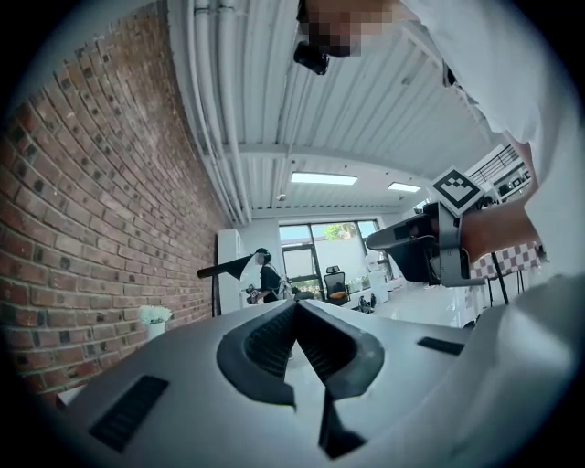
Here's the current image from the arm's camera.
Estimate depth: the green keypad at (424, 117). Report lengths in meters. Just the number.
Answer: not in the image
What's the depth to the lamp at (229, 268) (meters)? Just the number.
Answer: 0.58
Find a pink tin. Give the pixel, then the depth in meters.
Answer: no pink tin in this image
Of the spot at (187, 250) and the spot at (268, 125), which one is farther from the camera?
Answer: spot at (268, 125)
